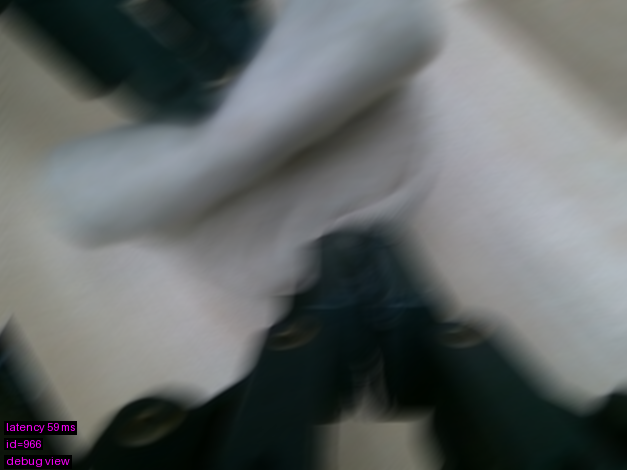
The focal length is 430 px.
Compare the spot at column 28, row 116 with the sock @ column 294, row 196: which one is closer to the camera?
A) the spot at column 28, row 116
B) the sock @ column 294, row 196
B)
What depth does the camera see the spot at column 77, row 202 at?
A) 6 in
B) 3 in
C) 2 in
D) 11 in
B)
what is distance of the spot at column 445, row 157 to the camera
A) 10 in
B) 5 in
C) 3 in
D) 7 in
B)
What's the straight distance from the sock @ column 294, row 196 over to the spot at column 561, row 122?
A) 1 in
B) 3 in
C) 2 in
B)
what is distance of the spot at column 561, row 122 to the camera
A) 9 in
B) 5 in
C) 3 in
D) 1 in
B)
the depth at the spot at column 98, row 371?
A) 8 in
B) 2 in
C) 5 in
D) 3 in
C)
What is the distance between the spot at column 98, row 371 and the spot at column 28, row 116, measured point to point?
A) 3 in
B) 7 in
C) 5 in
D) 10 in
A)
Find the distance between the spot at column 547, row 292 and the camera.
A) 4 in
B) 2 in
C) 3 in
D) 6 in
A)
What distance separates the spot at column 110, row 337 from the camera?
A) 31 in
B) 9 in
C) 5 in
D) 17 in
C)
